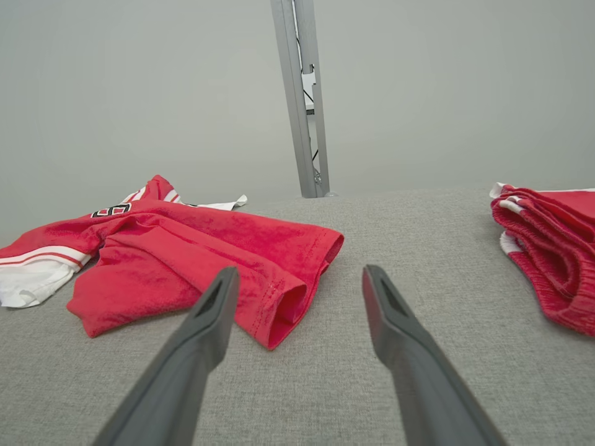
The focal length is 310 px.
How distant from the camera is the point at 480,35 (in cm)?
54.0

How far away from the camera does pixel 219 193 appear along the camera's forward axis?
2.396 ft

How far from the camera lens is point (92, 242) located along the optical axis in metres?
0.30

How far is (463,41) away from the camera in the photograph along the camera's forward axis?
21.58 inches

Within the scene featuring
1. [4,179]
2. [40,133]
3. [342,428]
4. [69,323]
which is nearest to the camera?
[342,428]

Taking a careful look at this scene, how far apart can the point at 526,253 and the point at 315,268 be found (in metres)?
0.16

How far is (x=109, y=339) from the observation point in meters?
0.21

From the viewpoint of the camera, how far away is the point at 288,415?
15.0cm

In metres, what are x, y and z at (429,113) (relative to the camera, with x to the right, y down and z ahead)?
(0.256, -0.213, 0.610)

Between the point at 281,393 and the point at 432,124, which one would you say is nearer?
the point at 281,393

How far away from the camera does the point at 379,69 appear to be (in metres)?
0.59

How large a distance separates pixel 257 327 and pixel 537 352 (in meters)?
0.16

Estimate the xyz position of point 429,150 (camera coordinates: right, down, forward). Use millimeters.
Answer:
(273, -149, 646)

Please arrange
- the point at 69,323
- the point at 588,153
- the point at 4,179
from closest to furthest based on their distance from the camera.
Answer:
the point at 69,323 < the point at 588,153 < the point at 4,179

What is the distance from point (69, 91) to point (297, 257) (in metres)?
0.70

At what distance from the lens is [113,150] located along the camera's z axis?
0.70 m

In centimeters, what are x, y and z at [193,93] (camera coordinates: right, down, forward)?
(-20.9, -25.9, 63.0)

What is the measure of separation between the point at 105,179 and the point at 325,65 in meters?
0.57

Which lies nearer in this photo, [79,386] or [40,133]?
[79,386]

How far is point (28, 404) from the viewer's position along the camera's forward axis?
17.4 centimetres

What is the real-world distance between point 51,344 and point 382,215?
1.036ft

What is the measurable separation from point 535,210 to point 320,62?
1.631 ft
